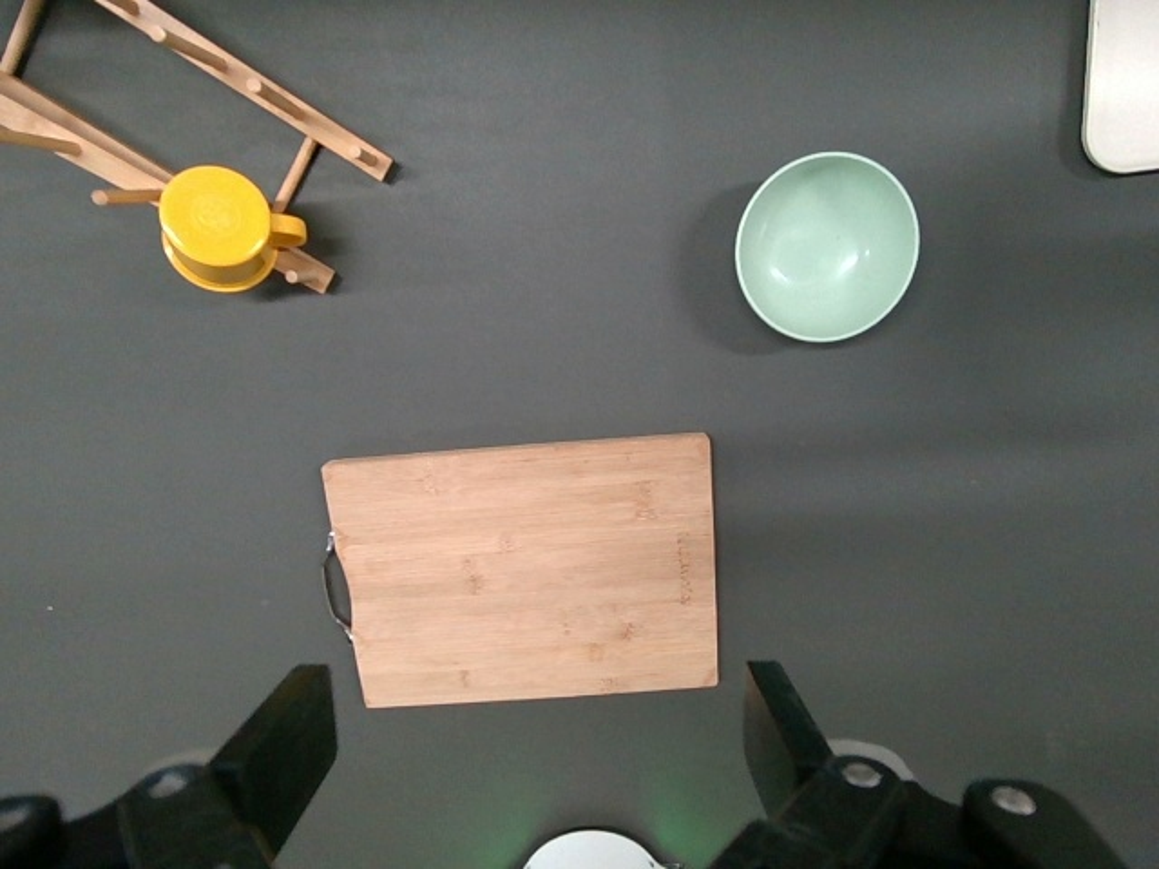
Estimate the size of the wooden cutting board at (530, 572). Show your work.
Physical span: about 32.2 cm
Edges: (349, 585), (713, 559)
Span in the image = sqrt((713 - 349)^2 + (585 - 559)^2) = 365 px
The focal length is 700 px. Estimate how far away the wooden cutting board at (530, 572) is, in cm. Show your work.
Depth = focal length * physical span / span in the image = 700 * 32.2 / 365 = 61.8 cm
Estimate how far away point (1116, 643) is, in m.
0.640
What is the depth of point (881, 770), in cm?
10.5
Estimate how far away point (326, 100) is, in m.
0.535
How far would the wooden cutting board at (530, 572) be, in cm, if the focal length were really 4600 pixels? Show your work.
Depth = focal length * physical span / span in the image = 4600 * 32.2 / 365 = 405.8 cm
